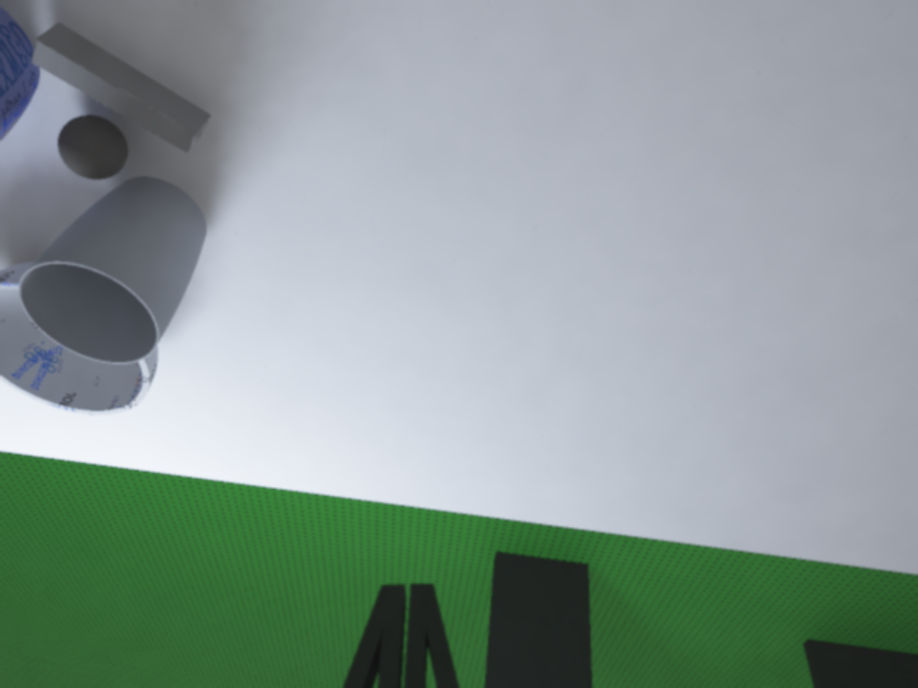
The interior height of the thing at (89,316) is 10.1 centimetres.
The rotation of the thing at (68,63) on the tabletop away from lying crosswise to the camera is 34°.
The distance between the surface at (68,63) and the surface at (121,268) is 11.9 centimetres.
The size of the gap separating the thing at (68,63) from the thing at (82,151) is 1.9 centimetres.
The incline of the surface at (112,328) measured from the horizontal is 88°.
